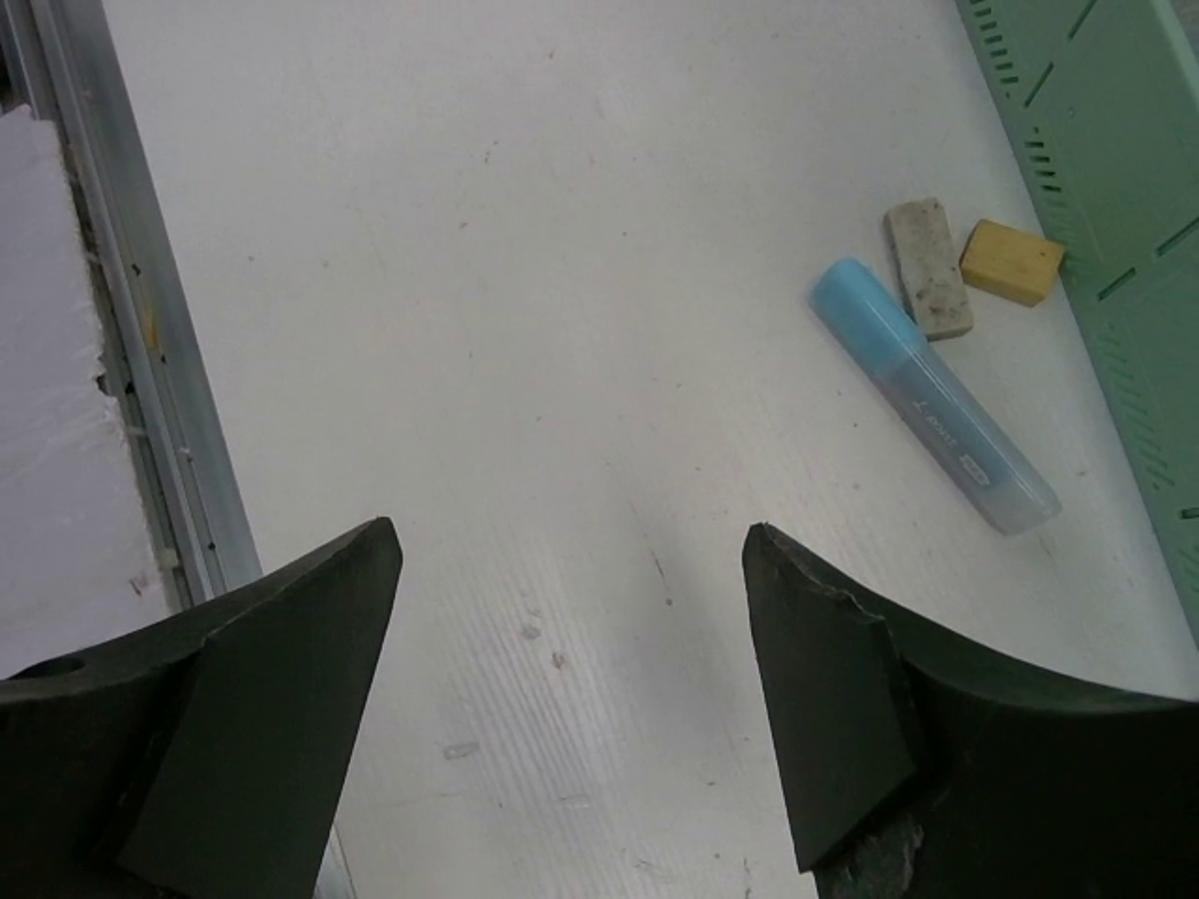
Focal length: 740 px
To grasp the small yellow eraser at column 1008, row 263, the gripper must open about 33 millimetres.
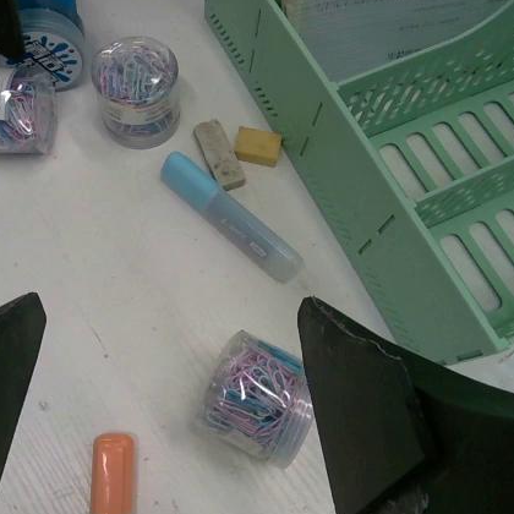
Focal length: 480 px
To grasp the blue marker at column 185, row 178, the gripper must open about 22 millimetres.
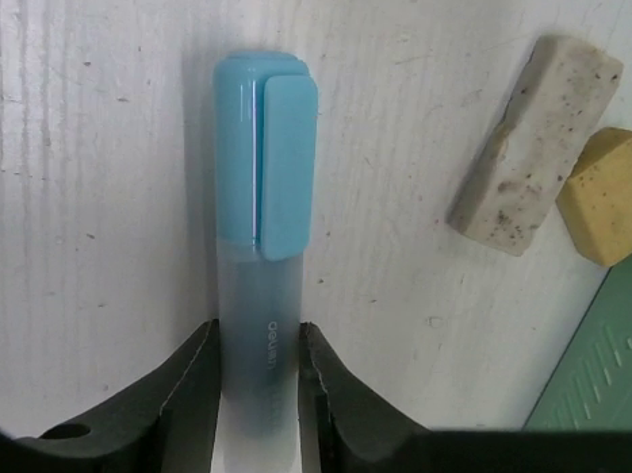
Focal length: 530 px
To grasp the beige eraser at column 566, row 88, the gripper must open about 22 millimetres.
